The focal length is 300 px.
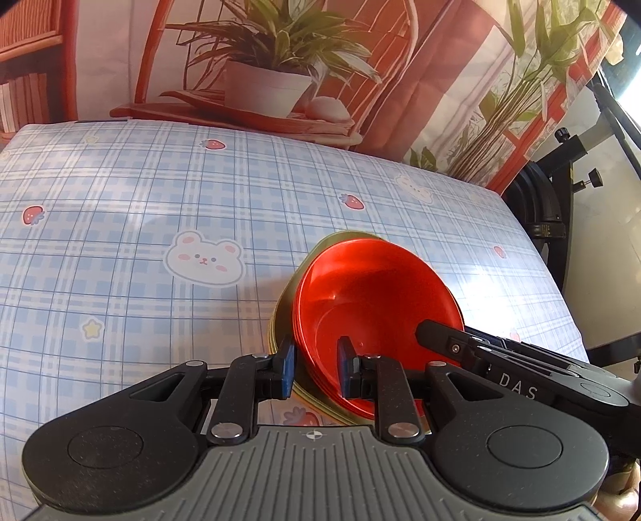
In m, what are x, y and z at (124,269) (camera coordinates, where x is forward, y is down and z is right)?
(0.205, -0.001, -0.152)

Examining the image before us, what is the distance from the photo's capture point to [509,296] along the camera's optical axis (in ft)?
1.20

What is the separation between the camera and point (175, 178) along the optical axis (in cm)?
27.7

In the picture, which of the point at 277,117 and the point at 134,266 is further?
the point at 277,117

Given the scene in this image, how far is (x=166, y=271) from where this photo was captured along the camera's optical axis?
21.9 centimetres

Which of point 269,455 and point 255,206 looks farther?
point 255,206

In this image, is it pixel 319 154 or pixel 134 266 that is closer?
pixel 134 266

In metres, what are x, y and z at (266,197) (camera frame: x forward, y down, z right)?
(0.305, -0.076, -0.050)

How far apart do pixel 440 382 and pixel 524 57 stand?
685 millimetres

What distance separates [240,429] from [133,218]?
243 mm

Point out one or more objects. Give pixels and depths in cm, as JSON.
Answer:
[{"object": "checked desk", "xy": [140, 200], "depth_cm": 24.6}]

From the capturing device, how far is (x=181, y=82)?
1.198 ft

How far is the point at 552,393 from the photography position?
0.09 meters

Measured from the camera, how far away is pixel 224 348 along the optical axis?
0.20m

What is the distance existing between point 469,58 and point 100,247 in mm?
628

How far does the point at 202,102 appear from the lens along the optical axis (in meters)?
0.41

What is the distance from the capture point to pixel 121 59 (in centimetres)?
29.3

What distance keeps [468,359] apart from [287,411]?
12.4cm
